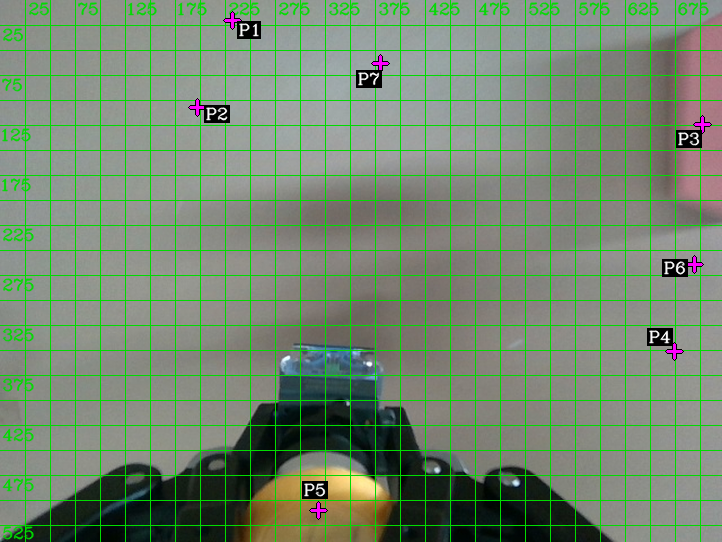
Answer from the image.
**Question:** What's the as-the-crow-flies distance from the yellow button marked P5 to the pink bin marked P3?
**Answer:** approx. 293mm

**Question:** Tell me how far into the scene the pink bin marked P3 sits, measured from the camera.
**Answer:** approx. 252mm

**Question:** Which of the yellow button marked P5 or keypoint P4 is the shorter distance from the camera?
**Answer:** the yellow button marked P5

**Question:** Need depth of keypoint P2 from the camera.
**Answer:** approx. 250mm

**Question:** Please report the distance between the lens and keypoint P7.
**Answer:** approx. 244mm

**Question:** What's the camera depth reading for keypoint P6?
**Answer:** approx. 275mm

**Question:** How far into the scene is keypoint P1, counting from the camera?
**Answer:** approx. 238mm

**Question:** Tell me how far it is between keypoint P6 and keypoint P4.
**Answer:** approx. 60mm

